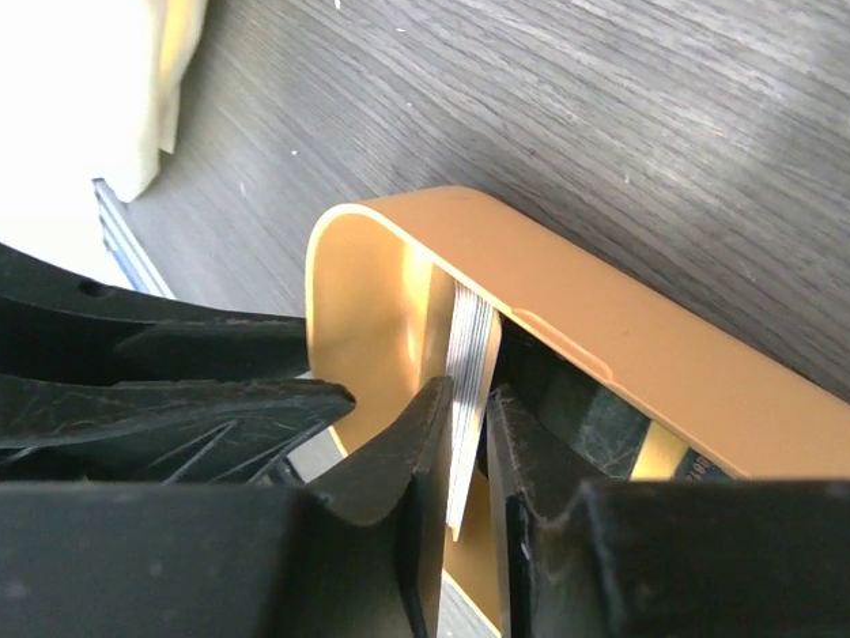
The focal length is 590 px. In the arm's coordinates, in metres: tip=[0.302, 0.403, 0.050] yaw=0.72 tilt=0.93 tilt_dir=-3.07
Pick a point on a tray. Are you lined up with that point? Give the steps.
Tray: at (671, 366)
Spot straight below the gripper: (541, 357)
Error right in the picture ≈ 0.052 m
Error up in the picture ≈ 0.023 m
Picture right, in the arm's axes = (cos(yaw), sin(yaw)) = (cos(0.72), sin(0.72)) = (0.752, 0.659)
Picture up, in the arm's axes = (-sin(yaw), cos(yaw)) = (-0.659, 0.752)
Move = error right × picture right + error up × picture up = 0.052 × (0.752, 0.659) + 0.023 × (-0.659, 0.752) = (0.024, 0.052) m
Target = tip + move = (0.302, 0.403) + (0.024, 0.052) = (0.326, 0.455) m
Length of the move = √(0.024² + 0.052²) = 0.057 m
Lined up (within 0.02 m)? 0.057 ≥ 0.02, so no
